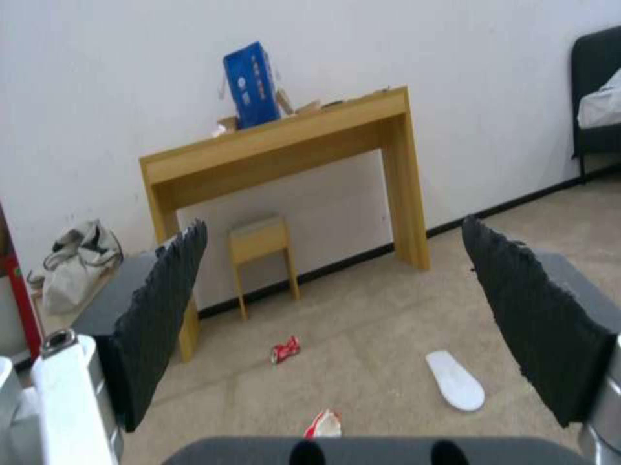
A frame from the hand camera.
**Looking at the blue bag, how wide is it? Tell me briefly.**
About 0.7ft across.

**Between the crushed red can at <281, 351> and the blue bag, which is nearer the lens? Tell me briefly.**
the crushed red can

